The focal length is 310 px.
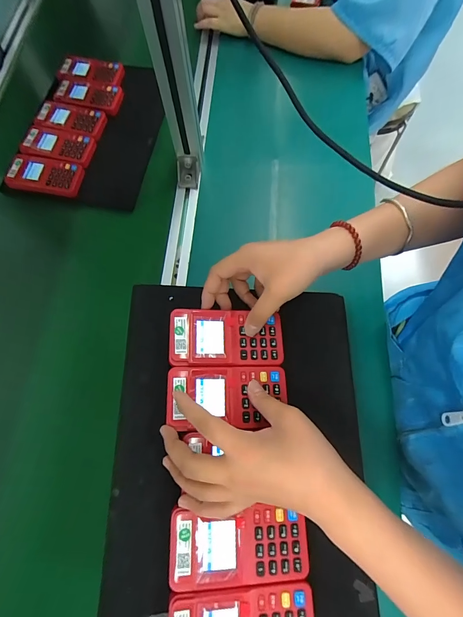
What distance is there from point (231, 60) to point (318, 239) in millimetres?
626

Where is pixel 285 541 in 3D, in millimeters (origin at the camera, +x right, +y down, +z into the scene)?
(49, 210, 282)

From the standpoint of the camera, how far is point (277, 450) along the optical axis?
0.243 metres

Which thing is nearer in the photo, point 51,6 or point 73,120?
point 73,120

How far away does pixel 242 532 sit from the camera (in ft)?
0.920

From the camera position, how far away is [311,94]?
2.342ft

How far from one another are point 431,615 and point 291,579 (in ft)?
0.376

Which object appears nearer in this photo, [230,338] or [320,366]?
[230,338]

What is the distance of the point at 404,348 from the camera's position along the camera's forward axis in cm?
38.1

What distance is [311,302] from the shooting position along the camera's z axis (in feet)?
1.278

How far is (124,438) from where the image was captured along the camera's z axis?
30.5cm

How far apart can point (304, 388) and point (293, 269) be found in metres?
0.146

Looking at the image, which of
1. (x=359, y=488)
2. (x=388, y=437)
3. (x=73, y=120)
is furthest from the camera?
(x=73, y=120)

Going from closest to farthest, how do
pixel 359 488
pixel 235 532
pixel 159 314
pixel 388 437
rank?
pixel 359 488
pixel 235 532
pixel 159 314
pixel 388 437

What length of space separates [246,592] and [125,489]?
13.6cm

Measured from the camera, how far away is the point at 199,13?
0.693m

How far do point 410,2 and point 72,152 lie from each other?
641 mm

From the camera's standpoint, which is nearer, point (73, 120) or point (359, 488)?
point (359, 488)

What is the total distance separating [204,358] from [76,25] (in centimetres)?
107.7

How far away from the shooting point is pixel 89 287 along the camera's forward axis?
2.667 feet

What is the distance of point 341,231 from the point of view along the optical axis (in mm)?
312

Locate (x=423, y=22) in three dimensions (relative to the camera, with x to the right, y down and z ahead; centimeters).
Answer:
(35.2, -52.3, 57.1)

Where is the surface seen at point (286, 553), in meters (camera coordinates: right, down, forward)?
(0.049, 0.219, 0.279)
